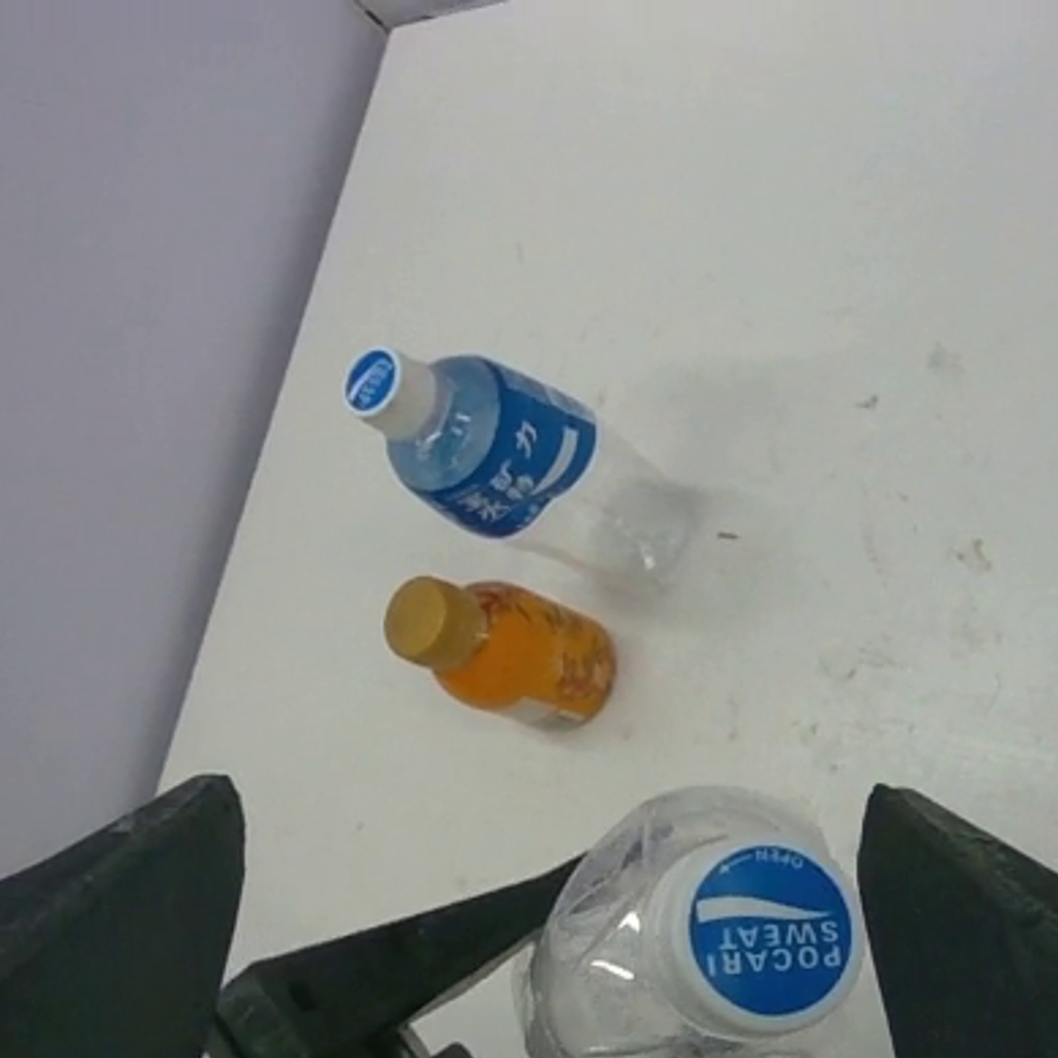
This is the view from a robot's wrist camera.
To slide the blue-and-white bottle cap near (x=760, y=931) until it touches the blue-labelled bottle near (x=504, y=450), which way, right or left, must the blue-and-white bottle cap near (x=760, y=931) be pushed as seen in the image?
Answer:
left
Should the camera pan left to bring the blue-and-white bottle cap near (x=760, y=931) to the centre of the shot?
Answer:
no
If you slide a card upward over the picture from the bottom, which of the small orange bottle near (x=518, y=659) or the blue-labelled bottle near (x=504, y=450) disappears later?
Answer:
the blue-labelled bottle
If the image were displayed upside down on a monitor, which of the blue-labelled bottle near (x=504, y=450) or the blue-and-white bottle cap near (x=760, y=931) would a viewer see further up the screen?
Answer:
the blue-and-white bottle cap
